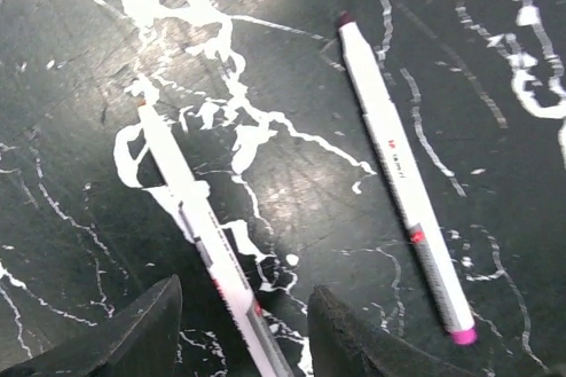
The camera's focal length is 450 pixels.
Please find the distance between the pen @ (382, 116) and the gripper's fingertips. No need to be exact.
about 8 cm
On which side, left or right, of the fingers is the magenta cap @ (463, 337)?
right
